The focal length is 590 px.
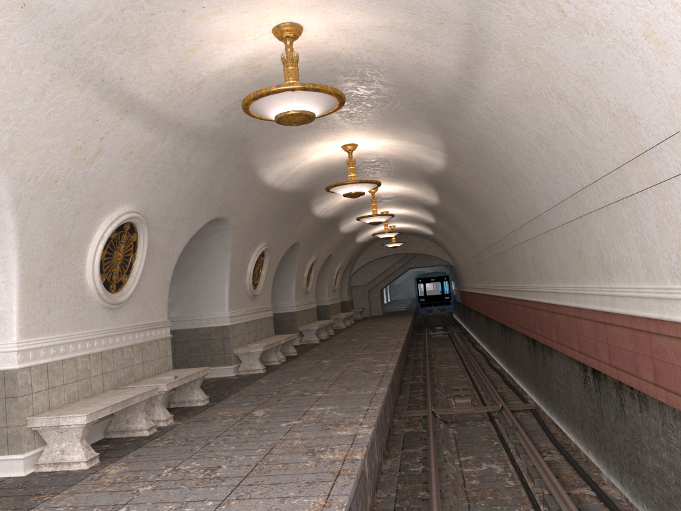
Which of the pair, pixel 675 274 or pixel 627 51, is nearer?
pixel 627 51

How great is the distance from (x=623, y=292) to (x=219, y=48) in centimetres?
447

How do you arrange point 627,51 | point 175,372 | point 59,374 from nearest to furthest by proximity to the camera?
1. point 627,51
2. point 59,374
3. point 175,372

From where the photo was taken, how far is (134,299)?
774cm

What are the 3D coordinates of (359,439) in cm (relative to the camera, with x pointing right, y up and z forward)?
(18, -175, 560)

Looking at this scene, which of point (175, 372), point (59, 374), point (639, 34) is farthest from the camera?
point (175, 372)

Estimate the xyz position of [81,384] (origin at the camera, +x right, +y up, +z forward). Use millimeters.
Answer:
(-2820, -1408, 6420)

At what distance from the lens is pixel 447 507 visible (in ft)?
20.4

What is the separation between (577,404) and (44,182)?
7030 millimetres

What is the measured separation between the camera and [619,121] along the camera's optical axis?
4.25m

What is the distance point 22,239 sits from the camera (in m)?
5.46

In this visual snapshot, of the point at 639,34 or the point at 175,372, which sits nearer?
the point at 639,34

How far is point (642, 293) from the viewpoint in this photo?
4.90m

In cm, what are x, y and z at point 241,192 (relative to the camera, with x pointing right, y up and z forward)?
(-169, 107, 1004)

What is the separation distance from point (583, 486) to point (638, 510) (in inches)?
38.0

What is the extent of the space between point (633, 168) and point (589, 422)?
424cm

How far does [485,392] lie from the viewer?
12707 mm

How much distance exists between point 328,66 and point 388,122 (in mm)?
2404

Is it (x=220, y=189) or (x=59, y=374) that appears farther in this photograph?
(x=220, y=189)

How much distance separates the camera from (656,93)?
3.59m

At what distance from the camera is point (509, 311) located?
510 inches

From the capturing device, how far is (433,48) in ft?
18.8

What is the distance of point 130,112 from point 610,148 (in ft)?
14.7
